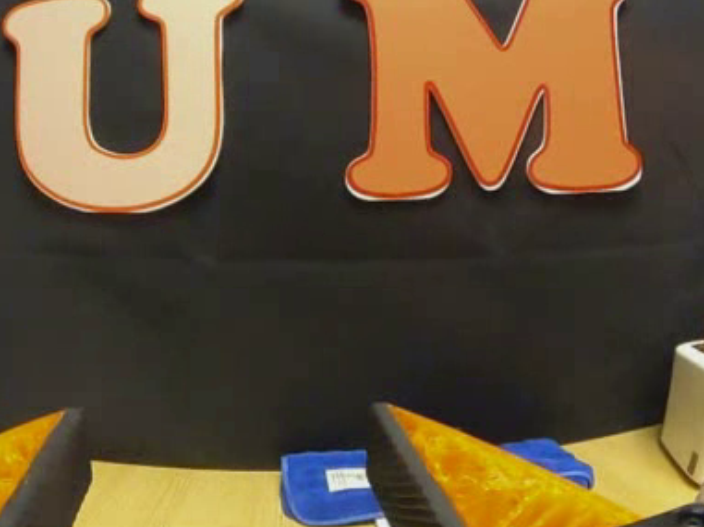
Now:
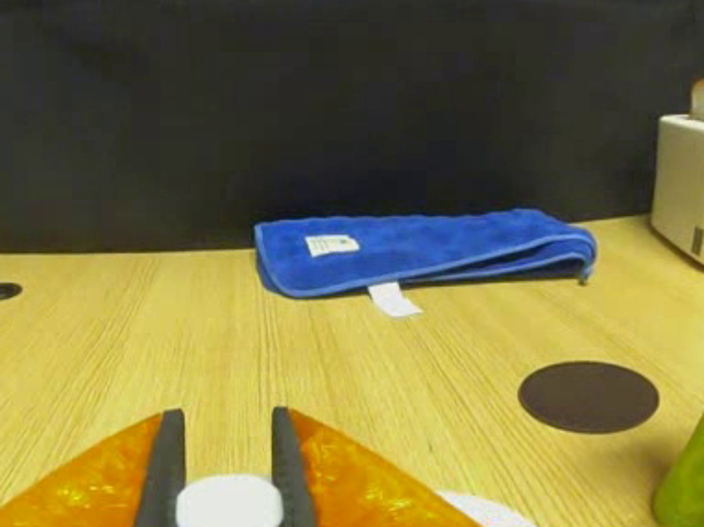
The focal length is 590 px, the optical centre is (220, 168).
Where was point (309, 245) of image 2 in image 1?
[328, 478]
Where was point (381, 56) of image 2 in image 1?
[408, 311]
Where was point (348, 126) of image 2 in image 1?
[373, 373]
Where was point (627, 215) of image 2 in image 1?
[639, 428]
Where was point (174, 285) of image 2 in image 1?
[203, 503]
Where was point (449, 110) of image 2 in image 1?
[470, 357]
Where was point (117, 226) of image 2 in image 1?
[155, 445]
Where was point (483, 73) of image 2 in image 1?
[504, 322]
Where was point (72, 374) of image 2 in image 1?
out of view
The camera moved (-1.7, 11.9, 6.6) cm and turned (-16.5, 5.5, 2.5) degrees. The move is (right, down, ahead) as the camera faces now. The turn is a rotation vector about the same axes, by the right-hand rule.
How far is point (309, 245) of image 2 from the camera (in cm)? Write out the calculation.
In image 1: (328, 478)
Lens distortion: too large to triangulate
Estimated depth ~ 59.9 cm
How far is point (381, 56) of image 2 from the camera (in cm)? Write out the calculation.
In image 1: (408, 311)
Lens distortion: too large to triangulate
Estimated depth ~ 58.4 cm
